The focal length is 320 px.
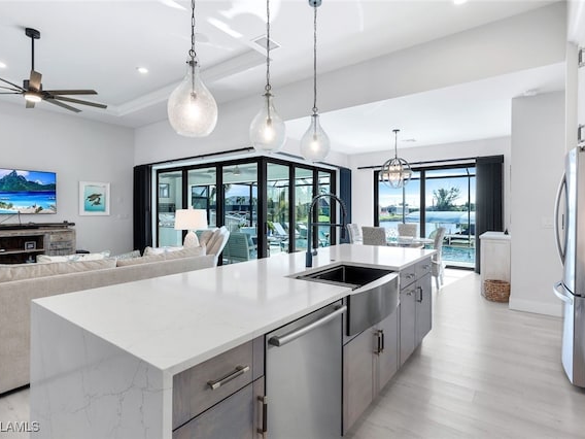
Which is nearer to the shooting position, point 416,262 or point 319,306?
point 319,306

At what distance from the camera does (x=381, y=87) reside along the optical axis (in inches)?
147

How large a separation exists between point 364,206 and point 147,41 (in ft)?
18.6

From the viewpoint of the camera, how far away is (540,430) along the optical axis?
178 cm

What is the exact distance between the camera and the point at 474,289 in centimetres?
500

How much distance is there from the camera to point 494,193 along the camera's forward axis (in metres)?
6.02

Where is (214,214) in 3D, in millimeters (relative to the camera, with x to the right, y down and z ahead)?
(-1465, -87, 6162)

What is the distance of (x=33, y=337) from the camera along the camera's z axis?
4.49ft

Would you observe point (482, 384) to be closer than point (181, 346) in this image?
No

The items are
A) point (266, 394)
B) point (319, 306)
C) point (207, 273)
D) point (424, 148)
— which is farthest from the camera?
point (424, 148)

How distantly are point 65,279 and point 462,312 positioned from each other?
13.1 feet

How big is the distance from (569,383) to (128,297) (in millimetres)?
2881

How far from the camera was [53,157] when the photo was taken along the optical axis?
5.89 metres

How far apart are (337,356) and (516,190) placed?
11.5 ft

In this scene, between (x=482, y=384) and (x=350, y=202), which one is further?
(x=350, y=202)

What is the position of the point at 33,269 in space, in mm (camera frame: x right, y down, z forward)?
(-1812, 350, 2302)

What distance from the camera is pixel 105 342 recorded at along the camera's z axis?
0.98 metres

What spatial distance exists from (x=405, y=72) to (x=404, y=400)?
321 cm

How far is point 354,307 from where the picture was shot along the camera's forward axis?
1603mm

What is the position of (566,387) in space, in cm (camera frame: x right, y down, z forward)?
(188, 115, 218)

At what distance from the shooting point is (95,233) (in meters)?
6.45

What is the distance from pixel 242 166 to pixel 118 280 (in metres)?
3.51

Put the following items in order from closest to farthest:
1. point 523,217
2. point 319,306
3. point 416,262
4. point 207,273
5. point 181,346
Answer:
point 181,346
point 319,306
point 207,273
point 416,262
point 523,217
